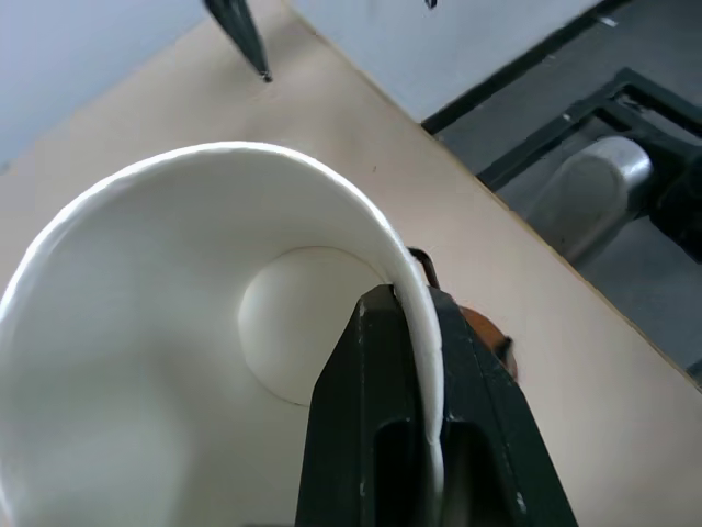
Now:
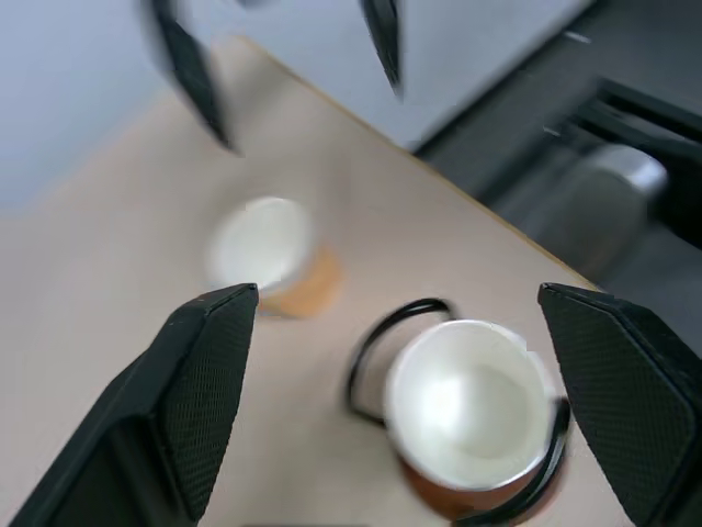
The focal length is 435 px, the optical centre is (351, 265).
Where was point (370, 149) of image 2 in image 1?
[382, 111]
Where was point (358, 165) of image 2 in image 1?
[369, 124]
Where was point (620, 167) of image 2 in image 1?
[613, 156]
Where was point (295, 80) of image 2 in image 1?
[320, 35]
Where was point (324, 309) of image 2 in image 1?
hidden
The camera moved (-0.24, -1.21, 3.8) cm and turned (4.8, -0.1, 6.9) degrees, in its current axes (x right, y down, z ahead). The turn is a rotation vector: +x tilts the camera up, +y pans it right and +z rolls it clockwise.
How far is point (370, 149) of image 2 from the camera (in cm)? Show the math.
Match in image 1: (382, 111)
Lens distortion: small
Without the rotation = (382, 111) rotated by (-4.8, 0.1, -6.9) degrees = (366, 148)
Disparity in x = 366 - 370 = -4 px, too small to triangulate
Depth ≈ 39.9 cm
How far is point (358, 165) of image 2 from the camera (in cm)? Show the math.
Match in image 1: (369, 124)
Lens distortion: small
Without the rotation = (369, 124) rotated by (-4.8, 0.1, -6.9) degrees = (355, 162)
Disparity in x = 355 - 358 = -3 px, too small to triangulate
Depth ≈ 39.5 cm
